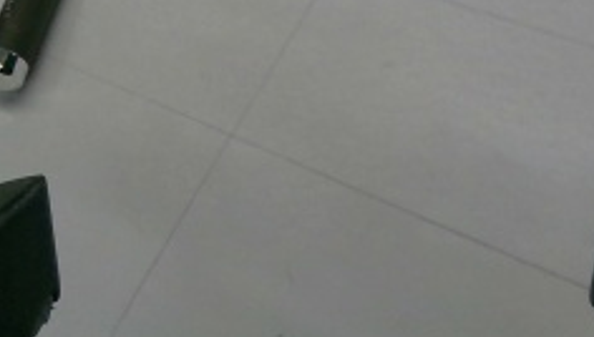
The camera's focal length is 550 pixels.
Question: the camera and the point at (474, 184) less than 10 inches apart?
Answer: yes

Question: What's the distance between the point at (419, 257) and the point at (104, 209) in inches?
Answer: 4.6

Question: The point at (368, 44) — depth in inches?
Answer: 8.8

